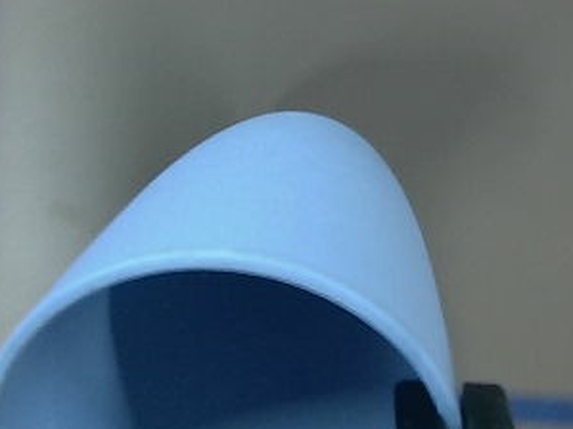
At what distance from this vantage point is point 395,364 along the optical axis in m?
0.201

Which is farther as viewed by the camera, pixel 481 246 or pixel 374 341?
pixel 481 246

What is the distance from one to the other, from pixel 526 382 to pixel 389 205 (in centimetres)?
12.2

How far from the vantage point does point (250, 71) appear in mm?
271

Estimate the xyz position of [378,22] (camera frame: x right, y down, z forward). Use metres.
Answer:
(0.028, -0.059, 0.265)

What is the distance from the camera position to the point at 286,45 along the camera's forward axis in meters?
0.268

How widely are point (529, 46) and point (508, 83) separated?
0.013 meters

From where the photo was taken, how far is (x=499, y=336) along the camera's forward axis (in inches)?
11.40

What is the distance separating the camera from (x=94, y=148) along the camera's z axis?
0.279m

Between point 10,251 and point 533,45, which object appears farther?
point 10,251

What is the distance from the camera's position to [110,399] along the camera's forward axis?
18.7 cm

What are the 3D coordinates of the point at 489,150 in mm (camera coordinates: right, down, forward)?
(64, -20, 274)

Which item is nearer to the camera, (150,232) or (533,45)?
(150,232)

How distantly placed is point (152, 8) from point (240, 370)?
0.372ft

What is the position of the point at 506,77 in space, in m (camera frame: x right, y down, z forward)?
(0.068, -0.042, 0.268)

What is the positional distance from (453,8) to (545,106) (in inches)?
1.68

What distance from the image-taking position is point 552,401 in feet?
0.967

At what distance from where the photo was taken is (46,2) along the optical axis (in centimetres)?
26.8

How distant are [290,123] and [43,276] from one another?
0.111 meters

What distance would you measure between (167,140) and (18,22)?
0.056 meters

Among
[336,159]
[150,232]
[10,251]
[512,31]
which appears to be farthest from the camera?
[10,251]

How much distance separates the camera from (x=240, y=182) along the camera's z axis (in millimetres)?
161

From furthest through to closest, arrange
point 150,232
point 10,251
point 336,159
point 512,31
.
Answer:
point 10,251 > point 512,31 > point 336,159 > point 150,232
